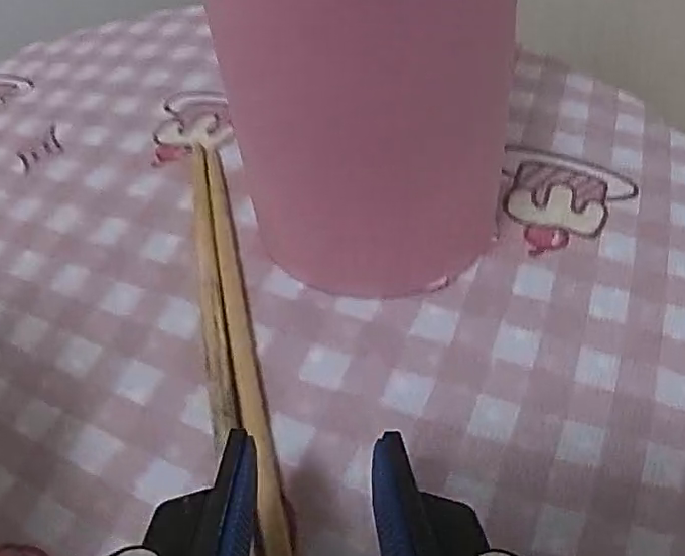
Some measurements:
### Along the viewing direction, how far away is the pink checked cloth at [667, 405], in cm?
I'd estimate 15.1 cm.

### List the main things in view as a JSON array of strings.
["pink cup", "pair of wooden chopsticks", "checked tablecloth", "gripper fingers"]

### Camera distance of point [143, 235], in cm?
Maybe 21.0 cm.

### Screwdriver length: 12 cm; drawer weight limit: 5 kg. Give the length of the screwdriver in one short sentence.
The screwdriver is 12 cm long.

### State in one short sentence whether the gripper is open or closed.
The gripper is open.

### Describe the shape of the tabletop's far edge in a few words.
Curved, like a rounded arc

